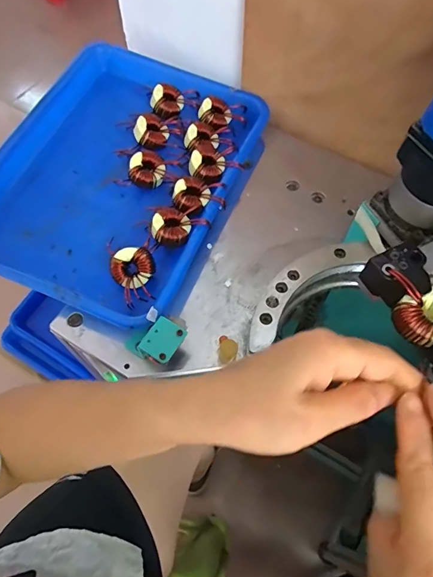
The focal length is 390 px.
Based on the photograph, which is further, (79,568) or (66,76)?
(66,76)

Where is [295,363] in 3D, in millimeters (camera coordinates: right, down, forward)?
(43, 41, 212)

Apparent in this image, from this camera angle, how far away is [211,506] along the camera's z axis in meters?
1.08

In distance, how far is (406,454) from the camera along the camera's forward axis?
0.675 ft

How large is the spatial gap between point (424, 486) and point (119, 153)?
1.456 feet

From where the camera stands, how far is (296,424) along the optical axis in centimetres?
19.7

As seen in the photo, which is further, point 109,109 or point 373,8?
point 109,109

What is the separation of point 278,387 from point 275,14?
0.41 meters

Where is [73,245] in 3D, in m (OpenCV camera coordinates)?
(-0.156, -0.046, 0.425)

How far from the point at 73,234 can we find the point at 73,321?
103mm

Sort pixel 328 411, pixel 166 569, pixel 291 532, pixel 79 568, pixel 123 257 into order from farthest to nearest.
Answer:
pixel 291 532, pixel 166 569, pixel 79 568, pixel 123 257, pixel 328 411

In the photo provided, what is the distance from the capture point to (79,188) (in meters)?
0.46

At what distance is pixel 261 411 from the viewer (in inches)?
7.95

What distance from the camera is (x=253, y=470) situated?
1.11m

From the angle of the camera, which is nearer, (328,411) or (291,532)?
(328,411)

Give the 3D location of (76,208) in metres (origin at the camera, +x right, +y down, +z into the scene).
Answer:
(-0.158, -0.090, 0.445)

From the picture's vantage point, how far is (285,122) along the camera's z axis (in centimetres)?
51.0

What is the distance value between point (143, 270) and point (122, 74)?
30.1cm

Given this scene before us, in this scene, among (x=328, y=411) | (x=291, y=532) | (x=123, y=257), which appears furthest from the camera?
(x=291, y=532)

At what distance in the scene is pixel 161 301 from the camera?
1.183 ft

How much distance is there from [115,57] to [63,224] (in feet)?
0.81

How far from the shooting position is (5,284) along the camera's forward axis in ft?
5.17

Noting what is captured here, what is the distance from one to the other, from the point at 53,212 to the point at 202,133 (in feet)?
0.65
